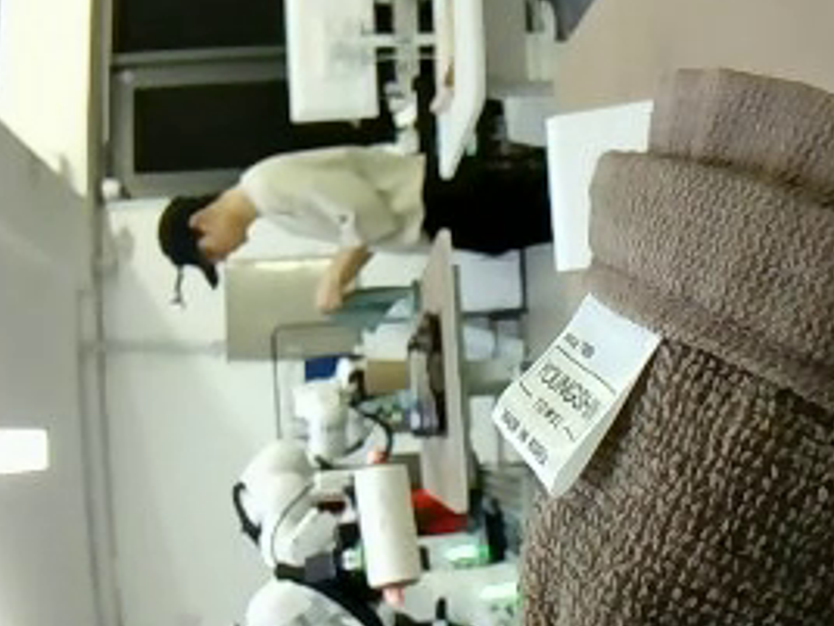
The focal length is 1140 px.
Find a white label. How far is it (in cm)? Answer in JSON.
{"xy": [564, 403], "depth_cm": 12.1}
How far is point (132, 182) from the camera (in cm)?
567.8
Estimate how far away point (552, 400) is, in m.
0.124
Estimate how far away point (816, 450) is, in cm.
10.7
